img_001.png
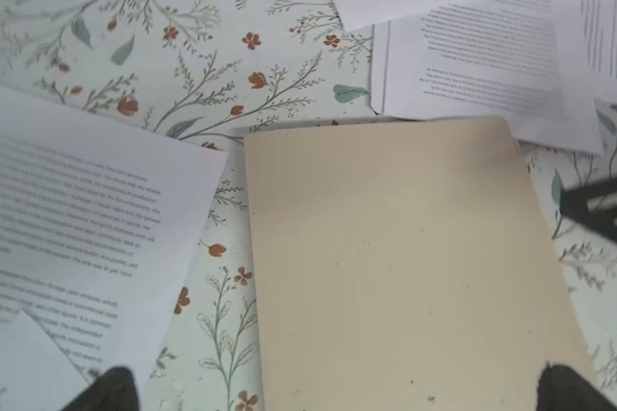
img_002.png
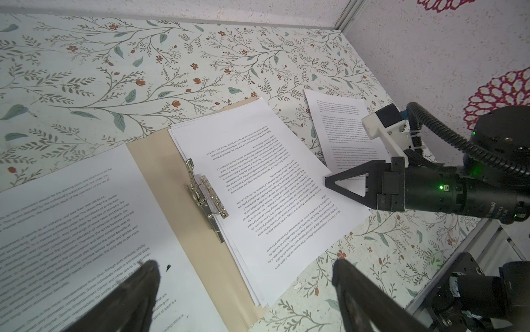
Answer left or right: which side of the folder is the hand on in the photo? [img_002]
right

